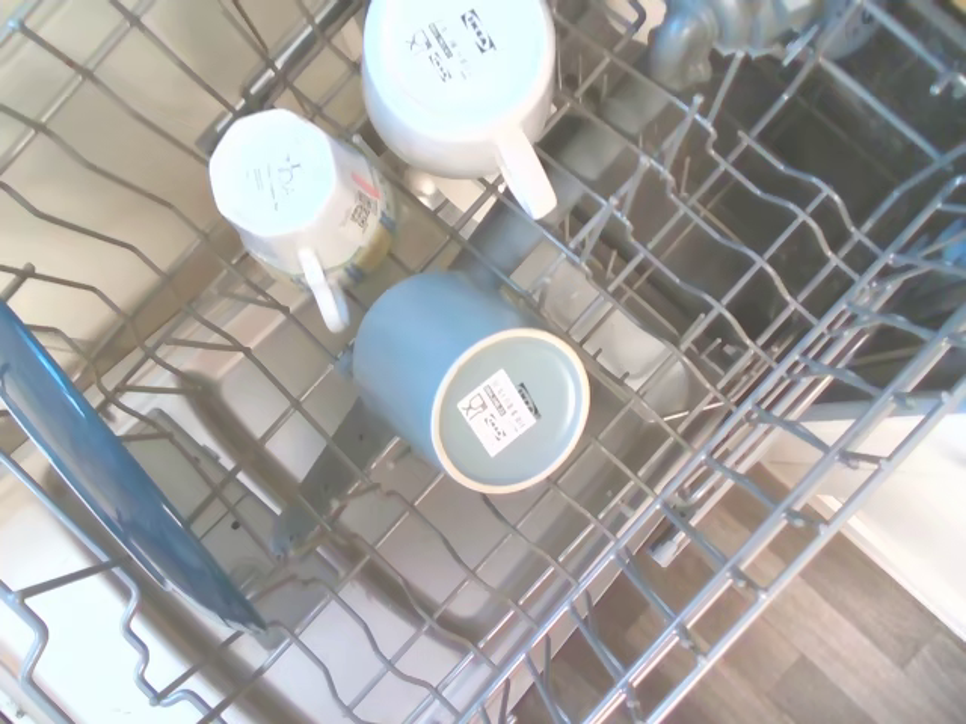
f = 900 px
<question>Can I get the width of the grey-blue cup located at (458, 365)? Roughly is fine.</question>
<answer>7 centimetres</answer>
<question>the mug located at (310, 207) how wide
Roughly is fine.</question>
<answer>7 centimetres</answer>
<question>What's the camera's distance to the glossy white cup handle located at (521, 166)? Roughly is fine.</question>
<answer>42 centimetres</answer>
